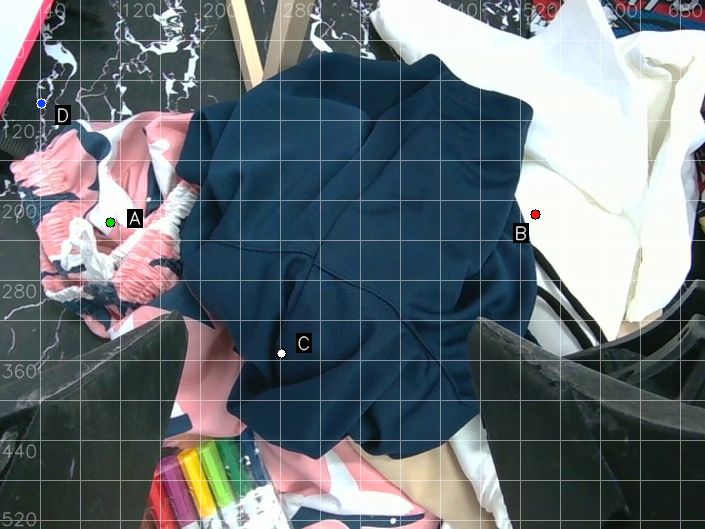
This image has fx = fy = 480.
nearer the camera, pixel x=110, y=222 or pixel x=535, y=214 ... pixel x=110, y=222
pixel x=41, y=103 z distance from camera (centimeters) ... 34.6
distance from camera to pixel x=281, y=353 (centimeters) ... 23.6
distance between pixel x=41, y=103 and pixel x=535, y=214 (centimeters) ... 38.3
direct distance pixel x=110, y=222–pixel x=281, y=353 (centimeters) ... 14.4
